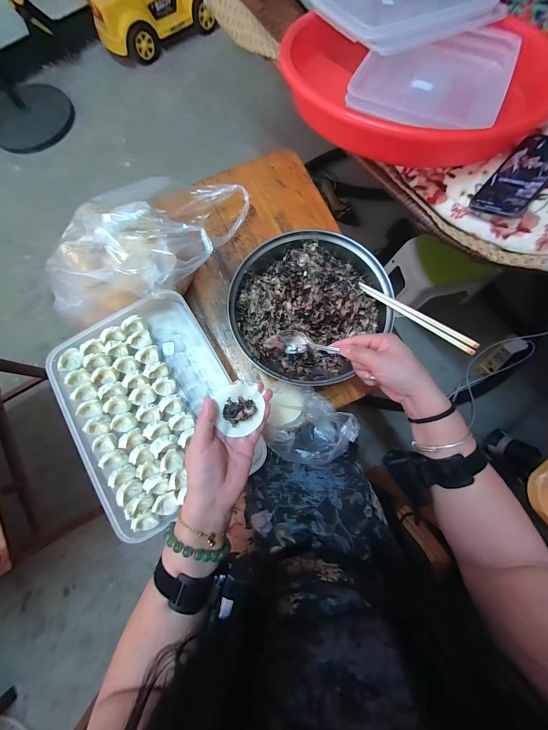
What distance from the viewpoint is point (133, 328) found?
47.0 centimetres

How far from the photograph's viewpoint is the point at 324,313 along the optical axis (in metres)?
0.465

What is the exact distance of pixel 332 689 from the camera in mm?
199

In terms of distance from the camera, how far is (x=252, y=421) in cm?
35.1

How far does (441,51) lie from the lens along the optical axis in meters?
0.529

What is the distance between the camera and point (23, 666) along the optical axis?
0.848m

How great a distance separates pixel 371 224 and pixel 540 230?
0.789m

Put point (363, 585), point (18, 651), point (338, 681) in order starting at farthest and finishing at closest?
point (18, 651) → point (363, 585) → point (338, 681)

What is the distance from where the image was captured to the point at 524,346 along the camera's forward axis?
92.5 cm

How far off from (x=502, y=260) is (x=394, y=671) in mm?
556

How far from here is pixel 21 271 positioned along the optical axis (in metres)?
1.167

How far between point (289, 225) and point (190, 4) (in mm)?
1631

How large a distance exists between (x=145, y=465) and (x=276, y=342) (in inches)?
11.12

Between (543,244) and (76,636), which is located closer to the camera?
(543,244)

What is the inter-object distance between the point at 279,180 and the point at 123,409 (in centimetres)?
56.7

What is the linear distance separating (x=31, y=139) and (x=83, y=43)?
0.592m

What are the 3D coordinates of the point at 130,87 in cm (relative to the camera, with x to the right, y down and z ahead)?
(-69.0, -133.7, 126.9)

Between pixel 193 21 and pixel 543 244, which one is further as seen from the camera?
pixel 193 21

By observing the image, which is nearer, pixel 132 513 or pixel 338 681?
pixel 338 681

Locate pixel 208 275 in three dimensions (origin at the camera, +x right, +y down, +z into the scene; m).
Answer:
(-0.137, -0.185, 0.547)

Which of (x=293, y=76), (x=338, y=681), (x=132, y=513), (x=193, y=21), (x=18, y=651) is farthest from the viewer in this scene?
(x=193, y=21)

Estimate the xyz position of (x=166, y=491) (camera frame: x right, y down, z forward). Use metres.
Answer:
(-0.167, 0.196, 0.410)

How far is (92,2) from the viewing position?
3.738ft
